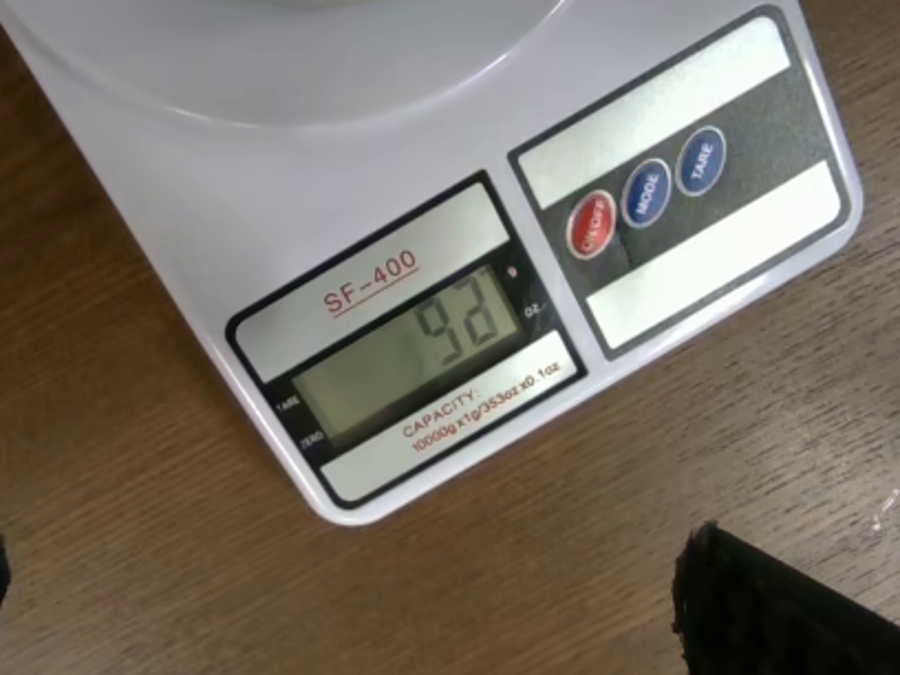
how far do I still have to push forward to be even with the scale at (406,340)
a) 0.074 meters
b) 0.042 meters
a)
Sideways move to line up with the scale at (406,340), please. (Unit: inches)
Right by 0.5 inches
